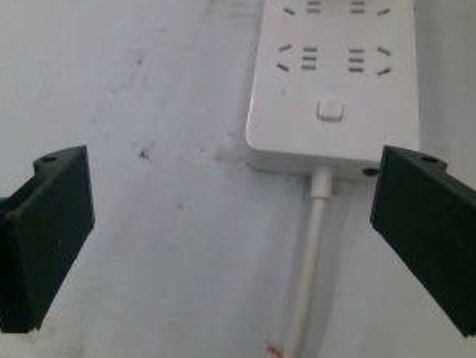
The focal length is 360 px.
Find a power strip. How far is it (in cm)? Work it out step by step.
Location: (334, 97)
Edges: (255, 73), (416, 73)
Size in the image = 416 - 255 = 161 px
Real size ~ 8.6 cm
Distance from the camera = focal length * real size / size in the image = 360 * 8.6 / 161 = 19.2 cm
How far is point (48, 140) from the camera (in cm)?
25.1
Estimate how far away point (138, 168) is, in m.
0.229
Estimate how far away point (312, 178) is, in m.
0.192
